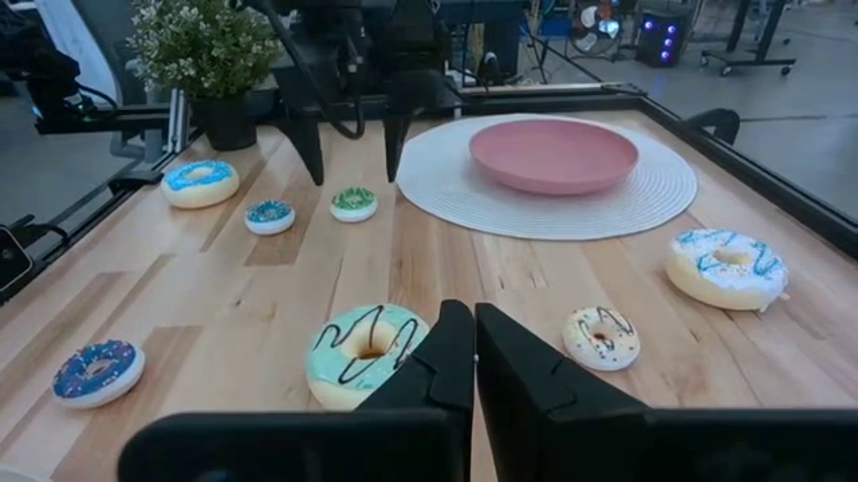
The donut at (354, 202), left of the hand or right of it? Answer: left
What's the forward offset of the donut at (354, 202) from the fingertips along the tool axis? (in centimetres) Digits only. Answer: 34.3
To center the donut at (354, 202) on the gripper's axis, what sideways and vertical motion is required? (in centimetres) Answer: left: 9.0 and down: 6.4
